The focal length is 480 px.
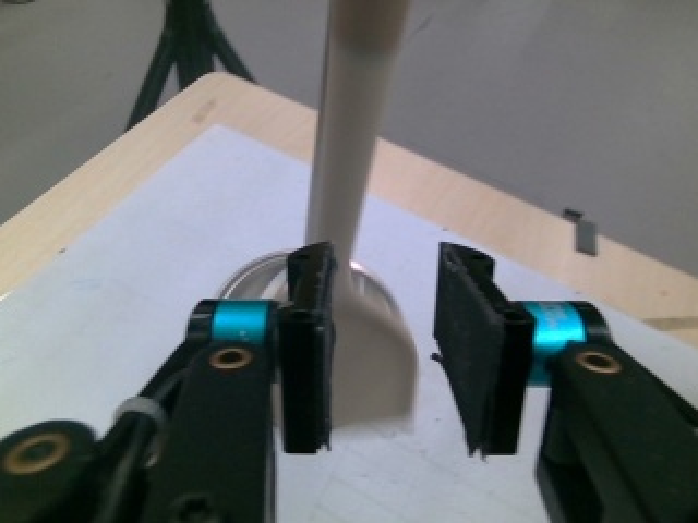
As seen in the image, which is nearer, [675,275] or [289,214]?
[289,214]

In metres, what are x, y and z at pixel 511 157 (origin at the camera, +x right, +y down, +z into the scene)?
(0.519, -0.332, 1.522)

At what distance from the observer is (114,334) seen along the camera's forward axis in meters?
0.332

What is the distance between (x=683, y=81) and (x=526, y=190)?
112.9 centimetres

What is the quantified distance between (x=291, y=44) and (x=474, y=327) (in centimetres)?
187.7

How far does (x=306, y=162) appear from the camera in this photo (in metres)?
0.479

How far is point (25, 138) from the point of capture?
4.268 feet

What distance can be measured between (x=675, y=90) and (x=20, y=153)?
2338mm

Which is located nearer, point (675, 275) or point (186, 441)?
point (186, 441)

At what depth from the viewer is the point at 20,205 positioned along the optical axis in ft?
3.828

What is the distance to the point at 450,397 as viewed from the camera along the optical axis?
341 millimetres

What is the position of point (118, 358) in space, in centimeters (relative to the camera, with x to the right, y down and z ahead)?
(-15.9, 6.7, 32.3)

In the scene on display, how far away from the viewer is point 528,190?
144.2cm

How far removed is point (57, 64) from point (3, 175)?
515mm

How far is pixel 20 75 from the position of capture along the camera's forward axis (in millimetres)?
1456

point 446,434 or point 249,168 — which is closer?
point 446,434

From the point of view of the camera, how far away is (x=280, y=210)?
42.3 centimetres

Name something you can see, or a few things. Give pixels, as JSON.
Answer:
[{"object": "spatula", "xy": [358, 107]}]
